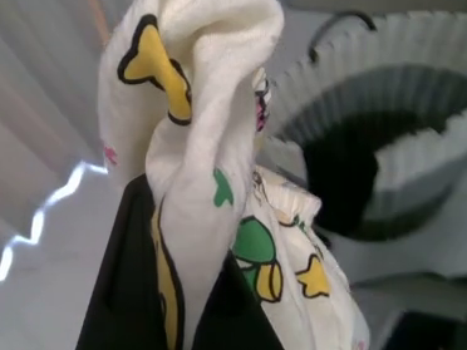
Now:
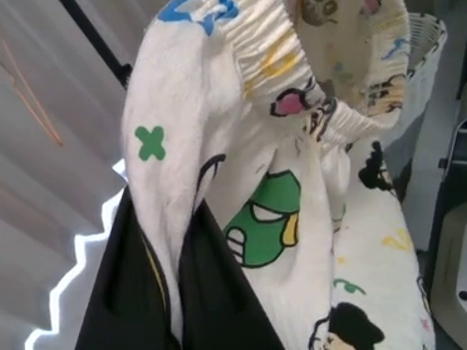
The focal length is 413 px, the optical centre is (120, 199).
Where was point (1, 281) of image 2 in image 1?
out of view
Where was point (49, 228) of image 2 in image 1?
[55, 148]
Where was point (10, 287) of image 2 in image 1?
[2, 193]
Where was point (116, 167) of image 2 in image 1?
hidden
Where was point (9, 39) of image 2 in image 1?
out of view
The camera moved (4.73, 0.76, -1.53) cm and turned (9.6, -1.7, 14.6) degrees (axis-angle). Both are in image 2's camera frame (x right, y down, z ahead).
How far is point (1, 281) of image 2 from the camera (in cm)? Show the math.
Same point in image 1: out of view, so can't triangulate
Estimated depth ≈ 124.4 cm
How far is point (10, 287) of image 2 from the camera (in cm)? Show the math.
Same point in image 1: (2, 193)
Lens distortion: small
Without the rotation = (2, 193) rotated by (-9.6, 1.7, -14.6) degrees = (24, 291)
Shift in x = 24 - 10 = 14 px
Pixels from centre = 24 - 120 = -96 px
Depth = (focal length · move right - pixels from centre · move ahead) / shift = (413 · 4.73 - (-96) · (-1.53)) / 14 = (1953.49 - 146.88) / 14 = 1806.61 / 14 = 129.0 cm
